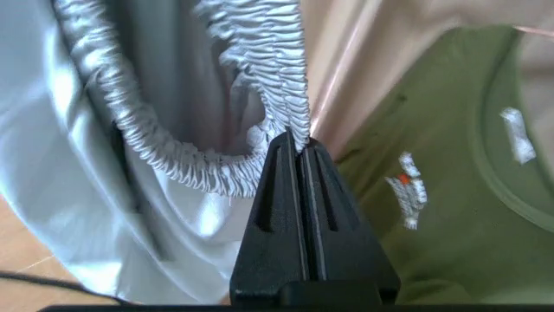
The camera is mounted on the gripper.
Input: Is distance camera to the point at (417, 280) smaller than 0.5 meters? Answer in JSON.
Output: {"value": true}
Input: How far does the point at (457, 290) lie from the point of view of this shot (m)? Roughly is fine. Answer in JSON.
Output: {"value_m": 0.31}
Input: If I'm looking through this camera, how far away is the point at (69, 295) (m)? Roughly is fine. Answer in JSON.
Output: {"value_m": 0.87}
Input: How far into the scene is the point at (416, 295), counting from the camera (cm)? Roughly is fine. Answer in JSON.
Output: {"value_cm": 35}
